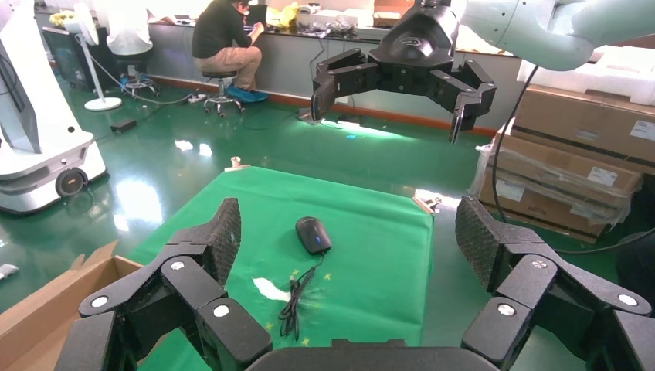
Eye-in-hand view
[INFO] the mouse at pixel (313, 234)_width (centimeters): 5.9
